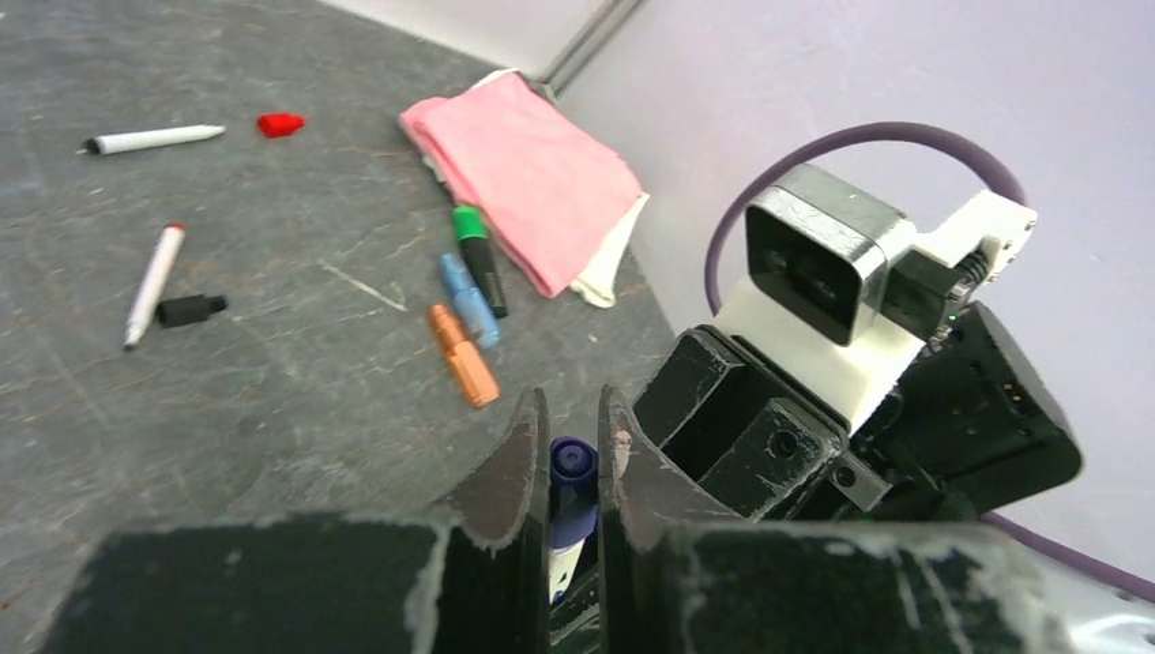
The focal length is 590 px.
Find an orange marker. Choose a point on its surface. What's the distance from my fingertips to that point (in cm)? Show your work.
Where the fingertips would meet: pixel (578, 402), depth ~ 14.9 cm
Orange marker: pixel (459, 350), depth ~ 43.8 cm
Ahead = object depth - fingertip depth = 43.8 - 14.9 = 28.9 cm
Right of the fingertips ~ -9.2 cm
Down from the fingertips ~ -0.2 cm
Straight-line distance = sqrt(ahead**2 + right**2 + down**2) = sqrt(28.9**2 + (-9.2)**2 + (-0.2)**2) = 30.3 cm
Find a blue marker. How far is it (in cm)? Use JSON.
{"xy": [467, 299], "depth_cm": 46.4}
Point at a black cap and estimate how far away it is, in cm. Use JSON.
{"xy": [190, 309], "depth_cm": 32.3}
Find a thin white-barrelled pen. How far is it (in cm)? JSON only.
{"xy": [170, 241], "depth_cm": 33.6}
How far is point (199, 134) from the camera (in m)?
0.384
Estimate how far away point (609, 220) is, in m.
0.643
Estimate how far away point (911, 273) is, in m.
0.156
